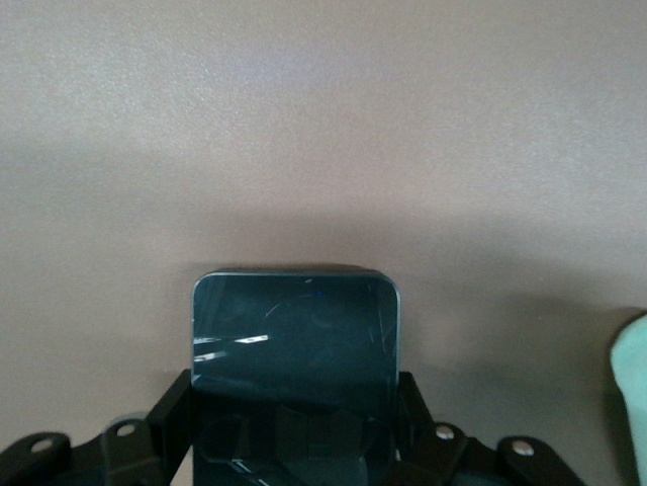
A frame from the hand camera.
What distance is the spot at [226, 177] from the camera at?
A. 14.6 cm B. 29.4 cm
A
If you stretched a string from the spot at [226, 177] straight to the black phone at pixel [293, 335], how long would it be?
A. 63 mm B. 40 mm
A
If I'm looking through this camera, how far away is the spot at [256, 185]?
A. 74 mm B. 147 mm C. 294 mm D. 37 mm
B
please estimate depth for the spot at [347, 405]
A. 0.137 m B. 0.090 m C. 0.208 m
A
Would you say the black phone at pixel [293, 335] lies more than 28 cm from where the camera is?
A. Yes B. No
B
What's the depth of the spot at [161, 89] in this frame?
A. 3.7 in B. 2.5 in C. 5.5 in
C
